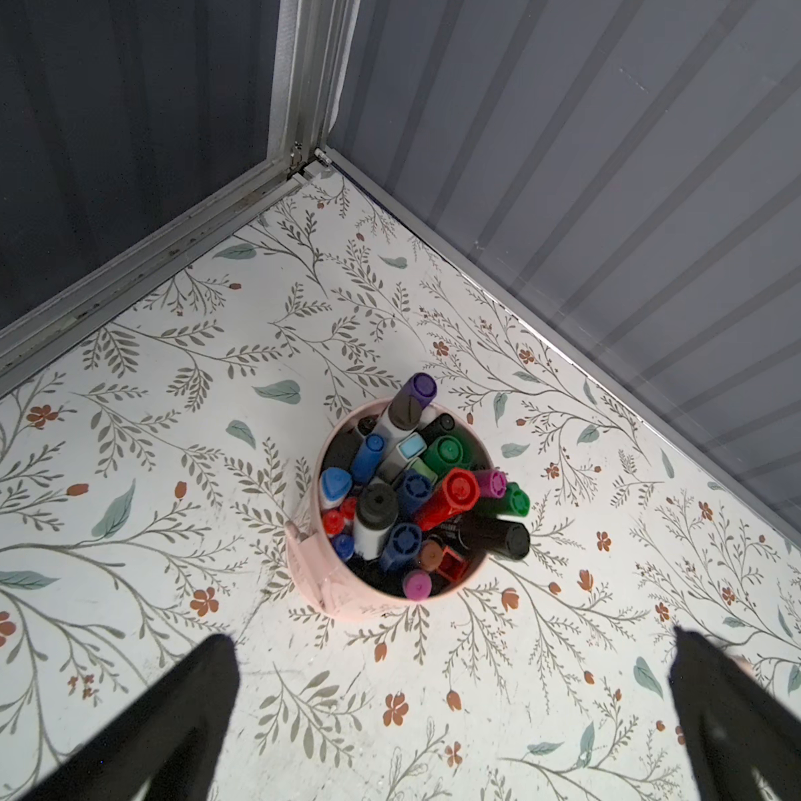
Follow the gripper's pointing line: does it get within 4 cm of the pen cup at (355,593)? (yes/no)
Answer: no
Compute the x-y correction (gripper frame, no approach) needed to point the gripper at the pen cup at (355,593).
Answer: 4.2 cm to the left; 7.4 cm down
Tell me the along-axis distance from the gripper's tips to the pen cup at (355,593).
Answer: 7.9 cm
